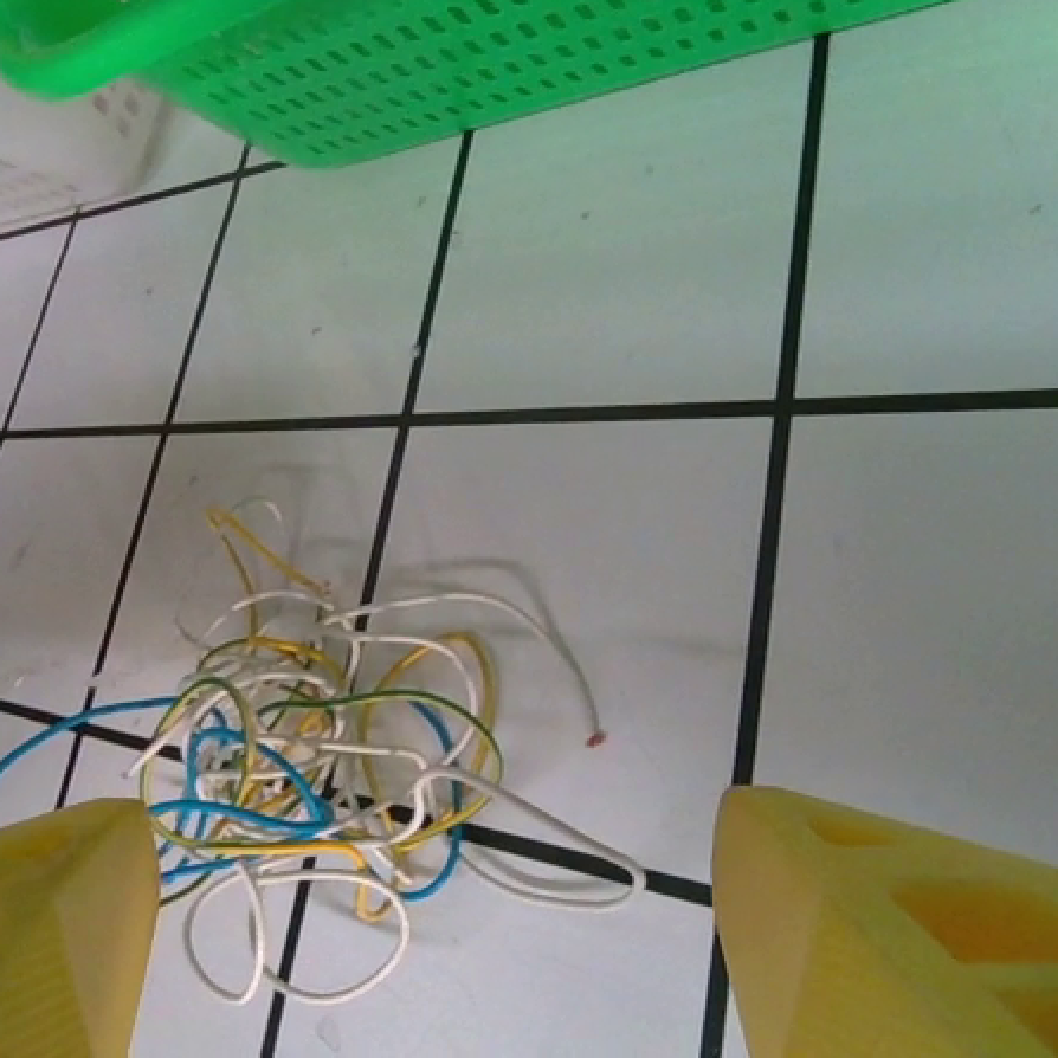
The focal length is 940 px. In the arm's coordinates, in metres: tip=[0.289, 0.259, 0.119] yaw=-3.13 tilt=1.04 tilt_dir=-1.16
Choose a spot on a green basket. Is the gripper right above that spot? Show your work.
Green basket: at (339, 41)
Where the gripper would land: (745, 892)
Gap right in the picture ≈ -0.045 m
Gap up in the picture ≈ 0.190 m
Picture right, in the arm's axes = (cos(yaw), sin(yaw)) = (cos(-3.13), sin(-3.13)) = (-1.000, -0.012)
Picture up, in the arm's axes = (-sin(yaw), cos(yaw)) = (0.012, -1.000)
Move = gap right × picture right + gap up × picture up = -0.045 × (-1.000, -0.012) + 0.190 × (0.012, -1.000) = (0.047, -0.189) m
Target = tip + move = (0.289, 0.259) + (0.047, -0.189) = (0.336, 0.070) m
Distance to move = √(0.047² + (-0.189)²) = 0.195 m
Lined up (within 0.02 m)? 0.195 ≥ 0.02, so no
